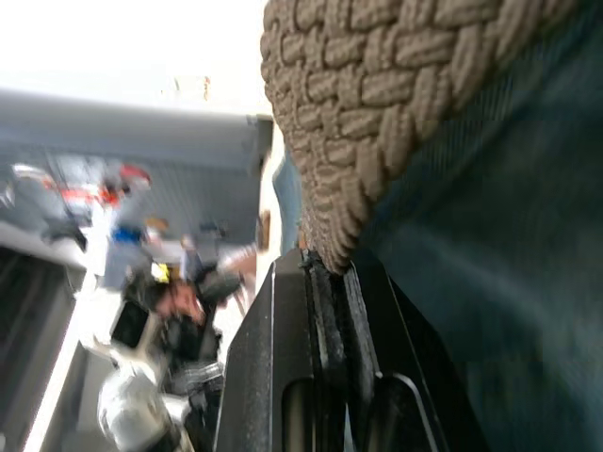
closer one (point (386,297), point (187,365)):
point (386,297)
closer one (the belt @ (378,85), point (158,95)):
the belt @ (378,85)
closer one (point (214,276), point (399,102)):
point (399,102)
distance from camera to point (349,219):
6.8 centimetres
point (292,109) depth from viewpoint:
7.5 centimetres
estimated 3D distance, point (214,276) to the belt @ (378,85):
31.8 centimetres
